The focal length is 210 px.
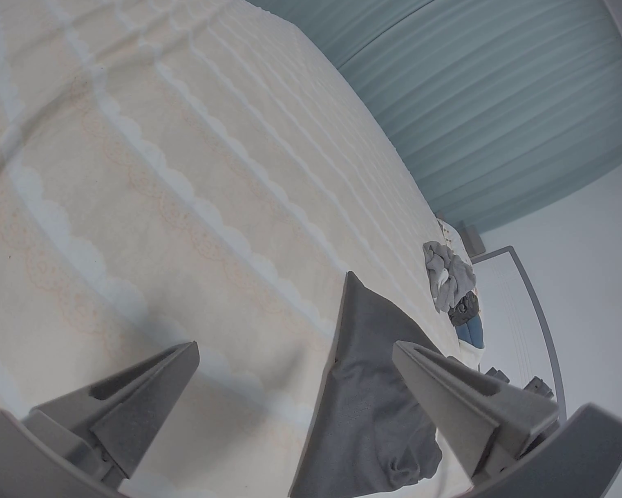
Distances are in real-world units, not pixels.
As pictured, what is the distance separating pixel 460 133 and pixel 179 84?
169.8cm

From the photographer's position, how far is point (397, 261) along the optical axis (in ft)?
1.284

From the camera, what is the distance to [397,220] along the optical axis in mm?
497

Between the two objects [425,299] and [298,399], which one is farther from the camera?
[425,299]

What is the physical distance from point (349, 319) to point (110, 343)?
0.185 m

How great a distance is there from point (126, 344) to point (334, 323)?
0.168 m

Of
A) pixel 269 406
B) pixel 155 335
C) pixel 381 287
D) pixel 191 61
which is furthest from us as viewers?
pixel 381 287

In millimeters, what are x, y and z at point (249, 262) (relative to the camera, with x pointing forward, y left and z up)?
(153, 45, -10)

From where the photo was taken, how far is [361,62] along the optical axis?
3.610 feet

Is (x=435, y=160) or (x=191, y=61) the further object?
(x=435, y=160)

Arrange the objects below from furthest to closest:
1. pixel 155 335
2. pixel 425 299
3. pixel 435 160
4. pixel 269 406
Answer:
pixel 435 160 > pixel 425 299 > pixel 269 406 > pixel 155 335

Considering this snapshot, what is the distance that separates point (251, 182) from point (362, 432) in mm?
249

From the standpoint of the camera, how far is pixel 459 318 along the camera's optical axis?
647 mm

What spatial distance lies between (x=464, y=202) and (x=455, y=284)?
4.486ft

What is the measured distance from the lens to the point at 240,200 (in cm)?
16.5

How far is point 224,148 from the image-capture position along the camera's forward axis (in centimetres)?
17.1

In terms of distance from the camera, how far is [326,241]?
9.29 inches

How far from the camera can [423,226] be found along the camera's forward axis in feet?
2.578

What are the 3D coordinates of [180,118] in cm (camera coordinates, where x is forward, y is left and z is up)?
(14.3, 10.9, 11.2)

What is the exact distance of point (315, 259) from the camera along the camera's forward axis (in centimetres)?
21.1

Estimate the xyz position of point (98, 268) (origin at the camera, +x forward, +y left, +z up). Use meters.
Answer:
(0.076, 0.106, -0.011)

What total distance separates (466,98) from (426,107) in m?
0.295

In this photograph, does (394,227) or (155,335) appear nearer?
(155,335)
